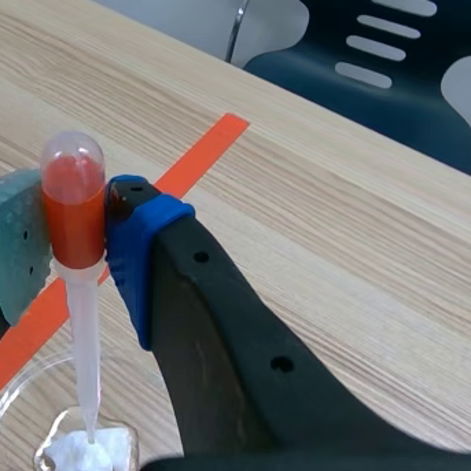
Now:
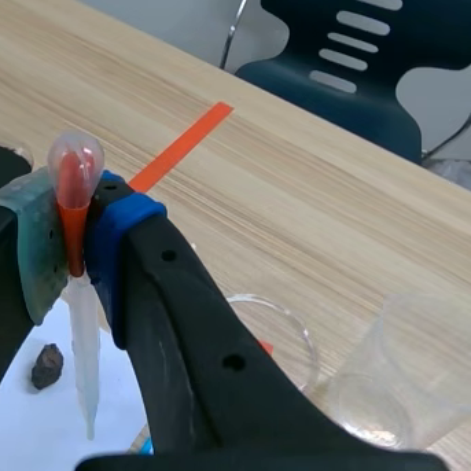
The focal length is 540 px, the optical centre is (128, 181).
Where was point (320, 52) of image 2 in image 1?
[348, 40]
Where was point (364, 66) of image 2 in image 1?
[402, 55]
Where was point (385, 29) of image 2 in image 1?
[430, 9]
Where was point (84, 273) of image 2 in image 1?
on the gripper
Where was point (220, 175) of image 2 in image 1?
[231, 240]
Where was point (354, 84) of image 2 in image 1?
[390, 77]
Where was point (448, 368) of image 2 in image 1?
out of view
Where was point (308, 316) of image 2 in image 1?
out of view
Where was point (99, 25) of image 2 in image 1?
[52, 3]
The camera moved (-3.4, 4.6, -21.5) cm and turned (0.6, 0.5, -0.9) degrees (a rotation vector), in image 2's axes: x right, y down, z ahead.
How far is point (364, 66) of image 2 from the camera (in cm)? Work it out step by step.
Match in image 1: (402, 55)
Lens distortion: small
With the camera's turn undone = (402, 55) rotated by (-0.6, -0.5, 0.9) degrees = (397, 66)
Parallax in x = 397 - 364 = 33 px
Pixels from centre = 397 - 128 = 269 px
Depth = (focal length * move right - pixels from centre * move ahead) / parallax = (540 * (-3.4) - 269 * (-21.5)) / 33 = (-1836 - (-5783.5)) / 33 = 3947.5 / 33 = 119.6 cm
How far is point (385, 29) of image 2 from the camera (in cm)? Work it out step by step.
Match in image 1: (430, 9)
Lens distortion: too large to triangulate
Estimated depth ≈ 112.3 cm
